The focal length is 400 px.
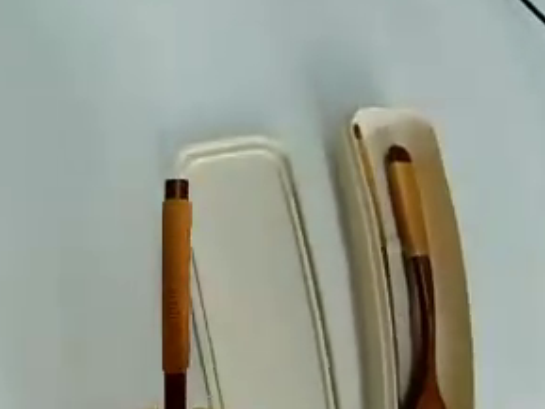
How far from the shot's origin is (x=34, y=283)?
14.0 centimetres

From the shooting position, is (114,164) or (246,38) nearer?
(114,164)

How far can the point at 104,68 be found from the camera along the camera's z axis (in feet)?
0.568

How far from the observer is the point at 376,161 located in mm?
191

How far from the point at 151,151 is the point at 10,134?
0.068 metres

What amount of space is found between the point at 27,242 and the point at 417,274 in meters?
0.177

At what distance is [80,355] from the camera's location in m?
0.139

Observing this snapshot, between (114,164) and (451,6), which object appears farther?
(451,6)

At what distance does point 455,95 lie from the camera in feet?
0.778

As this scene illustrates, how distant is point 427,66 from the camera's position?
0.773 feet

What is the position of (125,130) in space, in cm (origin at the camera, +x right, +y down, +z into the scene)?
(-6.4, -3.4, 16.8)

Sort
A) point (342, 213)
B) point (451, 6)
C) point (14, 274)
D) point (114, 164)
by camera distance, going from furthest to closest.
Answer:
point (451, 6), point (342, 213), point (114, 164), point (14, 274)

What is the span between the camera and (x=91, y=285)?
0.483ft

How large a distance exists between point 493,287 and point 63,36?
0.274m

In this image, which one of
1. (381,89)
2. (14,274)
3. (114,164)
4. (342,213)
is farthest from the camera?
(381,89)

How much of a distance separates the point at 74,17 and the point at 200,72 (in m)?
0.076

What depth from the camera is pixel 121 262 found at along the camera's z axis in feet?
0.503

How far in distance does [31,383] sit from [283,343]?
10.9 centimetres

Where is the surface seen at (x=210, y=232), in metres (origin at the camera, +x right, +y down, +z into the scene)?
(-0.026, 0.012, 0.166)

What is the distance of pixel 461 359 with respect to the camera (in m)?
0.168

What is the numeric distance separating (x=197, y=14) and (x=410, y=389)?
217 mm

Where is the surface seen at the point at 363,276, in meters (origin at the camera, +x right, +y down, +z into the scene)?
(0.042, 0.031, 0.178)

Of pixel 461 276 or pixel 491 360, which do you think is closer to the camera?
pixel 461 276
